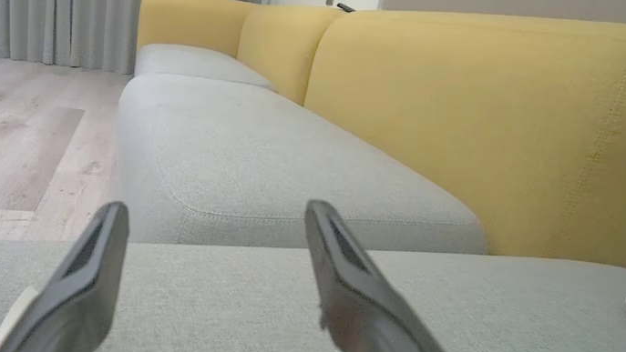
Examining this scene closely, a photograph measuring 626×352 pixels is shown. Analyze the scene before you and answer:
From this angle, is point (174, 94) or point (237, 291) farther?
point (174, 94)

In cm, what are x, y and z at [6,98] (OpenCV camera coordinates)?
(-152.8, -39.8, 198.1)

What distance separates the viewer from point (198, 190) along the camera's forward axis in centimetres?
62.0

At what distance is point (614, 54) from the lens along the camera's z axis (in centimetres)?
74.1

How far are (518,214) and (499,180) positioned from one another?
0.230 ft

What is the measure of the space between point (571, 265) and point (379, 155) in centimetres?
42.5

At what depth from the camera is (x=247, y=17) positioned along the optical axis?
104.38 inches

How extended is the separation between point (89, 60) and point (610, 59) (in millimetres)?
3303

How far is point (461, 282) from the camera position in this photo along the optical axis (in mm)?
467

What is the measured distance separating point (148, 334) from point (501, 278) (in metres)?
0.376

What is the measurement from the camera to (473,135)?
92.3cm

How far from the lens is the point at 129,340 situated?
26.0 cm

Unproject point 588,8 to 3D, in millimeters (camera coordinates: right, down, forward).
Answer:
(596, -370, 1114)

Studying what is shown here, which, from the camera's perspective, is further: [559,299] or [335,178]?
[335,178]

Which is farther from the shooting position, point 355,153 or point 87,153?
point 87,153

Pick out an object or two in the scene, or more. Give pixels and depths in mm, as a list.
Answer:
- grey sofa (268, 161): 739 mm

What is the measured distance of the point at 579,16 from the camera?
44.49 inches

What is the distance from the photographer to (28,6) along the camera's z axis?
2876 millimetres
